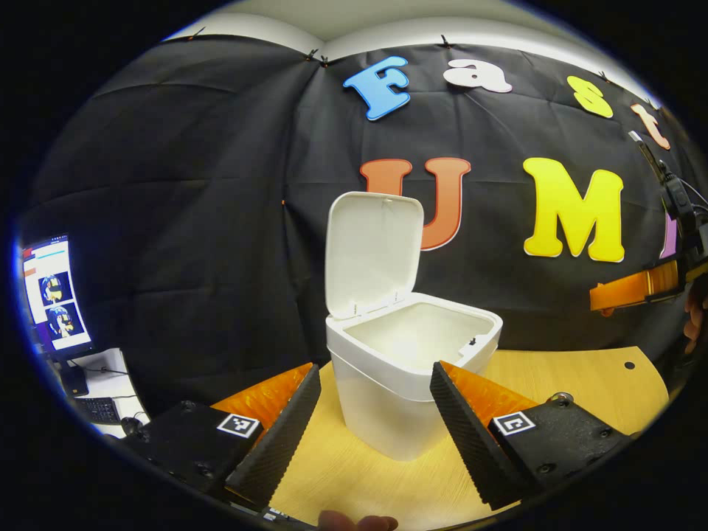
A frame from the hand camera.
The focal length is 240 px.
Compute the depth of the spot at pixel (x=225, y=304) in camera coordinates. Give it in m. Leave out the unit.
0.646
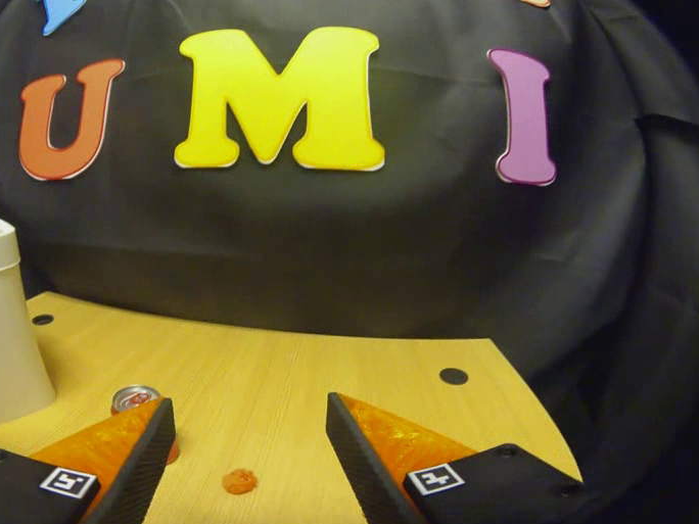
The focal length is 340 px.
Compute the depth of the spot at pixel (x=178, y=80) in camera coordinates. Give it in m. Leave out the unit.
0.460
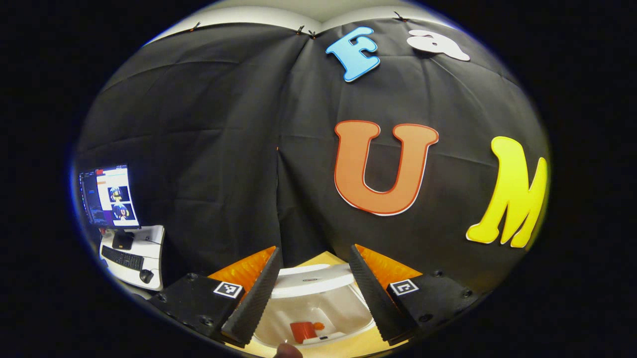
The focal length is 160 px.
Compute the depth of the spot at pixel (x=299, y=187) in camera coordinates. Give it in m. Leave out the unit.
0.605
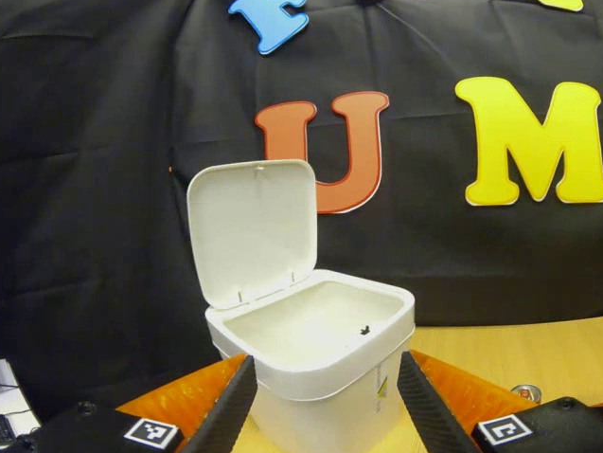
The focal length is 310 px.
Compute the depth of the spot at pixel (x=434, y=432) in camera coordinates. Give it in m. Leave out the unit.
0.075
